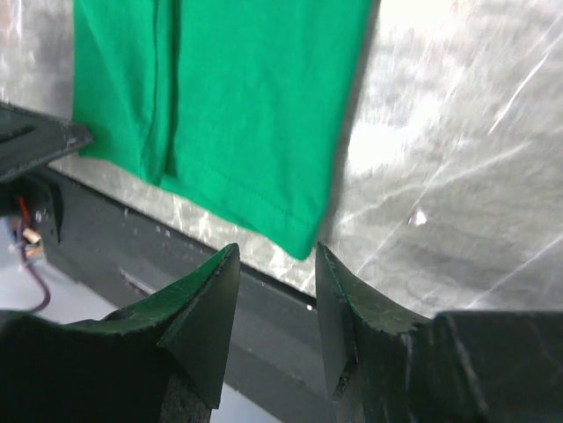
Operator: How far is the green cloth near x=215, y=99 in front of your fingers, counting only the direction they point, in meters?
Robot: 0.103 meters in the pointing direction.
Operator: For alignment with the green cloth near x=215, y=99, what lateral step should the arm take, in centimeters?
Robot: Best guess: 3.9 centimeters left.
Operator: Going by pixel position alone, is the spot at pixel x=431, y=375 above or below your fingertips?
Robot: The spot at pixel x=431, y=375 appears below the fingertips in the picture.
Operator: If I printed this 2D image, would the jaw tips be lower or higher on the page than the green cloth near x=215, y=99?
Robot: The jaw tips are lower in the 2D image.
